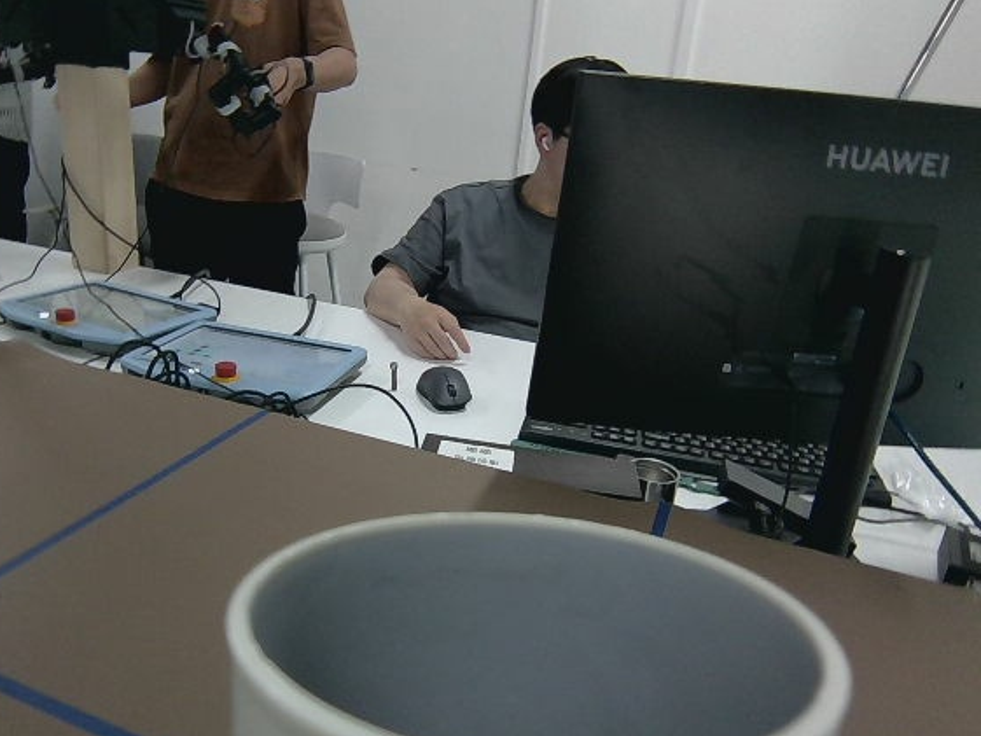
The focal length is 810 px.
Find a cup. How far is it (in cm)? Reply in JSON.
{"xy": [453, 659], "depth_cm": 15.2}
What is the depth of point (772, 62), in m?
2.224
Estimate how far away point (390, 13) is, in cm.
254.2
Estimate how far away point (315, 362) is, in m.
1.176
